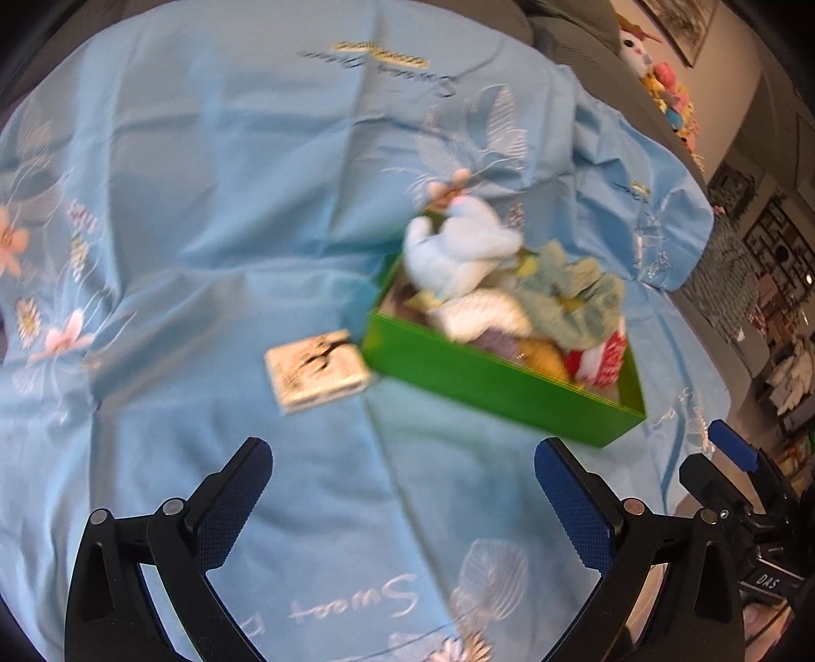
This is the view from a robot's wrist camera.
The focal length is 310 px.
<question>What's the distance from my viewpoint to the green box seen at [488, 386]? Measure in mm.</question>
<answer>It's 246 mm away.</answer>
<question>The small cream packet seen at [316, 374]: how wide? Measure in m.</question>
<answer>About 0.055 m across.</answer>
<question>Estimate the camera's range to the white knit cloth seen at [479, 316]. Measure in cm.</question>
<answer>Roughly 23.9 cm from the viewpoint.</answer>
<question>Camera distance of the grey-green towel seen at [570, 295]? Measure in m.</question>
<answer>It's roughly 0.233 m from the lens.</answer>
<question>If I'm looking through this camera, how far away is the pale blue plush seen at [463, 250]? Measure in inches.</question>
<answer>About 9.7 in from the camera.</answer>
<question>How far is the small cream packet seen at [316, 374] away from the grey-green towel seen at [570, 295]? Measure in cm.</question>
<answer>Looks like 21.6 cm.</answer>
